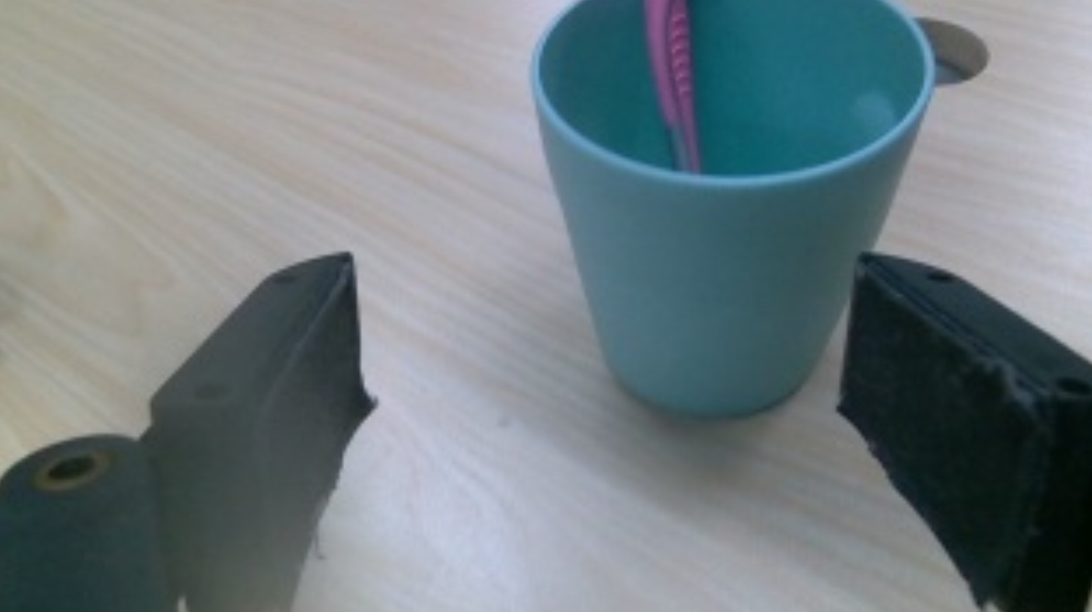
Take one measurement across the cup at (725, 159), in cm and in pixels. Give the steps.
Actual size ≈ 8.8 cm
Edge pixels: (535, 48), (871, 244)
Size in the image = √((871 - 535)² + (244 - 48)²) = 389 px
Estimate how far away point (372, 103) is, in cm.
34.7
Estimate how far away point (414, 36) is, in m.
0.38
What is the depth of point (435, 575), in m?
0.20
